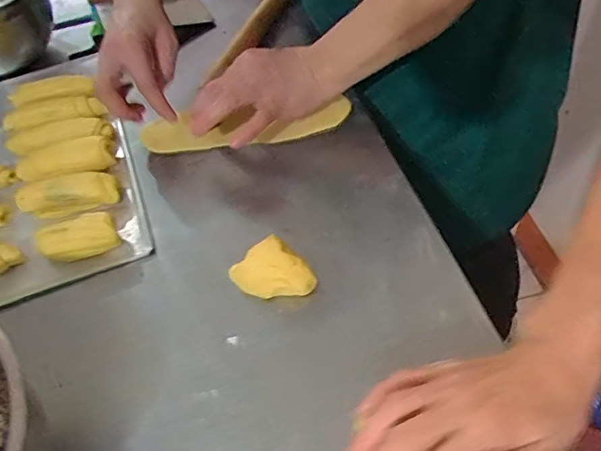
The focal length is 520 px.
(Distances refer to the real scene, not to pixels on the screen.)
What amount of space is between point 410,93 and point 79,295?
0.429 m

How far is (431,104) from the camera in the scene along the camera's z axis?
2.104 feet

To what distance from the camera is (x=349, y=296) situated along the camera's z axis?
0.445m

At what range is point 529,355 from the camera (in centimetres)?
31.0

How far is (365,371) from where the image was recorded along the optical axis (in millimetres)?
396

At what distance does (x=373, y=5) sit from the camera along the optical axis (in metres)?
0.479

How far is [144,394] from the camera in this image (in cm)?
40.3

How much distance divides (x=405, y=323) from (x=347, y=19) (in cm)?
29.1

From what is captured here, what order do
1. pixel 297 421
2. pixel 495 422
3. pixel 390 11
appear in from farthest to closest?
pixel 390 11, pixel 297 421, pixel 495 422

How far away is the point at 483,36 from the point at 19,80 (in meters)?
0.546

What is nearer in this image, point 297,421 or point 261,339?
point 297,421

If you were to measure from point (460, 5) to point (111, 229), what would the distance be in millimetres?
374

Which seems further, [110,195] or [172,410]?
[110,195]

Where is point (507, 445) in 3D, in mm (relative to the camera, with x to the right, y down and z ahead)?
(111, 118, 280)

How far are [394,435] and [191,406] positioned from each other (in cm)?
16.9

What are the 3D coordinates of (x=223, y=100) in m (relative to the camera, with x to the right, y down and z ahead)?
(-0.070, -0.115, 0.479)

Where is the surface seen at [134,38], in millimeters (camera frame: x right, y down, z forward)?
(-167, -187, 526)

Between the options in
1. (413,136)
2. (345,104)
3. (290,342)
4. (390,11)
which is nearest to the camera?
(290,342)

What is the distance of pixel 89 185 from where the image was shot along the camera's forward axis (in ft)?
1.663

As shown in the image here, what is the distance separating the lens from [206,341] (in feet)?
1.400

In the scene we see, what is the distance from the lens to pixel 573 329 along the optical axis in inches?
11.97

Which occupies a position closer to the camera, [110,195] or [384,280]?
[384,280]

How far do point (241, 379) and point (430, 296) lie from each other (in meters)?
0.167
